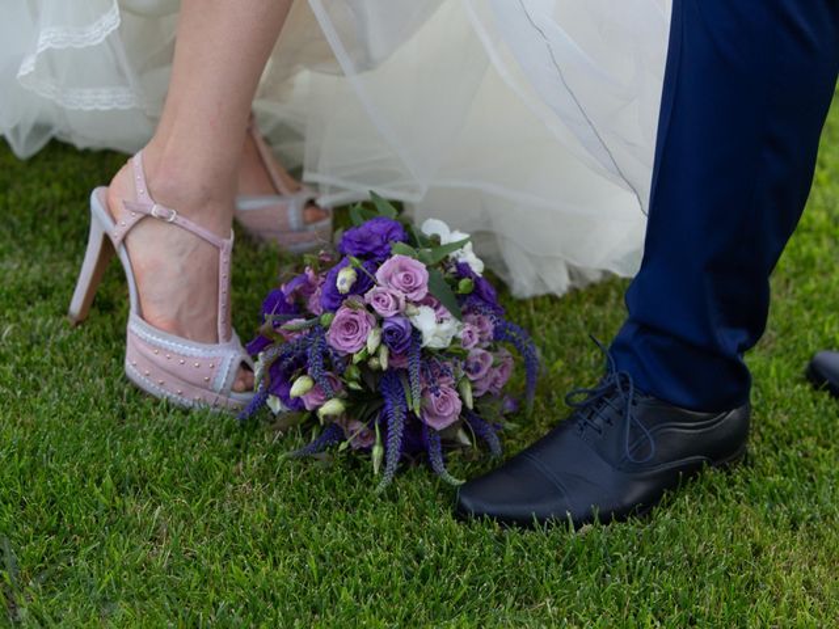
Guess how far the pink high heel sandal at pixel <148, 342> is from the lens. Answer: Approx. 1576 millimeters.
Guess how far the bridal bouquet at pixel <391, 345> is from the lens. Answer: Approx. 1475 millimeters.
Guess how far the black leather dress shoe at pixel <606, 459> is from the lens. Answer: Approx. 1470 millimeters.
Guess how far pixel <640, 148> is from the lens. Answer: Approx. 1568 millimeters.
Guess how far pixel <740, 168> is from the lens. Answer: Approx. 1367 millimeters.
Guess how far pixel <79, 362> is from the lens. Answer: Approx. 1628 millimeters.
